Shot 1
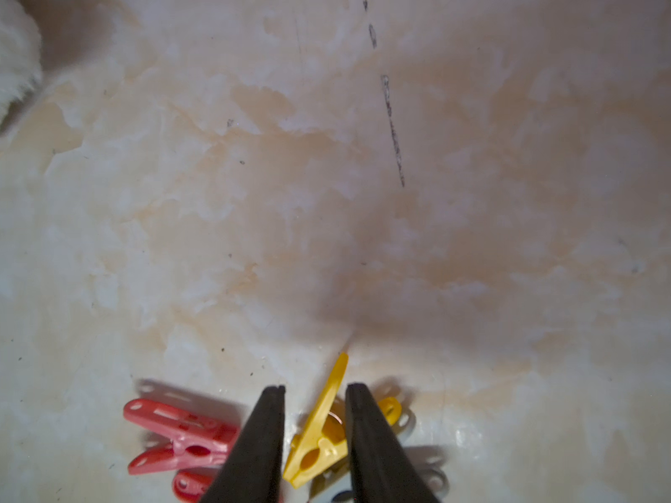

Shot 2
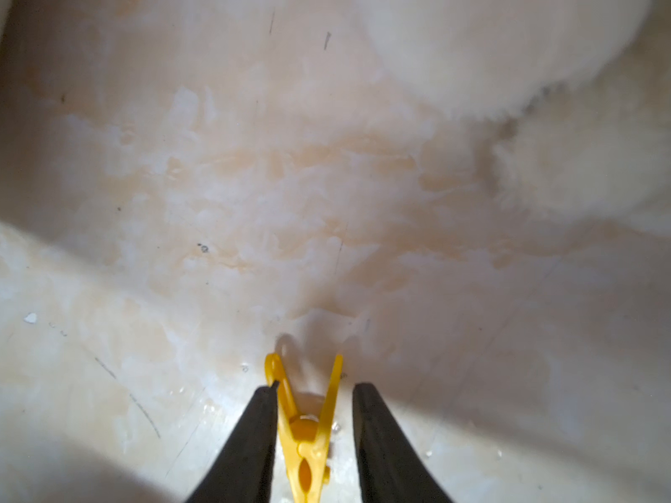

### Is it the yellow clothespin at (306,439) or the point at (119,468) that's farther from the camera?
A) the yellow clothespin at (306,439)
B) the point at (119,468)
B)

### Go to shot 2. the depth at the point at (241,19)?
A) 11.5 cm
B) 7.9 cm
A)

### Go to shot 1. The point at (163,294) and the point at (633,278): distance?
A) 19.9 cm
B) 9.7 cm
A)

